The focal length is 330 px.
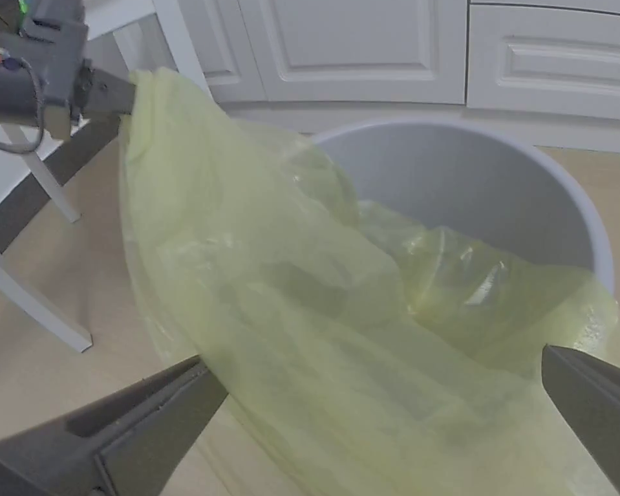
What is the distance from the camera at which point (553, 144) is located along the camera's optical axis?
1.602 ft

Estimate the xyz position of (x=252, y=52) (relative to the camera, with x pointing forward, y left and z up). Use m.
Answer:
(0.583, 0.124, 0.369)

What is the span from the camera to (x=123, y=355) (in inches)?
18.09

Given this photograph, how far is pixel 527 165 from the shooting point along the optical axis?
0.188 metres

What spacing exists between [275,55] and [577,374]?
2.145 ft

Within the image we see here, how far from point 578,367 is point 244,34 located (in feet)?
2.235

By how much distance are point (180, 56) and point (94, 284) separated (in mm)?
428

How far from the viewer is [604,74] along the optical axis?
0.342 metres

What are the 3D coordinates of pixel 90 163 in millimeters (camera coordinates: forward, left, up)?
(893, 650, 216)

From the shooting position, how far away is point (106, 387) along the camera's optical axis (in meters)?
0.433

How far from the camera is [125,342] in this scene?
47.3 centimetres

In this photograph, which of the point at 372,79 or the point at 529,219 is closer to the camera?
the point at 529,219

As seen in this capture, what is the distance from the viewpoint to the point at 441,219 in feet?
0.928

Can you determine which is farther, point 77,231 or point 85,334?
point 77,231

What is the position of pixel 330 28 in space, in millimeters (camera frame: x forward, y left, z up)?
(488, -21, 365)

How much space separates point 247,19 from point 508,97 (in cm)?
48.9

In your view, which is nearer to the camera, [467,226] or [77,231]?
[467,226]

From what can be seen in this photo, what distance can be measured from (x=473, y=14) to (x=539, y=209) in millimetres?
377

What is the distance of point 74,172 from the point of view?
2.859 ft

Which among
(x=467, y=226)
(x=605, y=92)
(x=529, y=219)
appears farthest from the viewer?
(x=605, y=92)

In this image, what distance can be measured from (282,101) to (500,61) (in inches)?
16.81

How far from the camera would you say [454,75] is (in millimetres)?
465

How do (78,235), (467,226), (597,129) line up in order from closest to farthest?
(467,226) < (597,129) < (78,235)
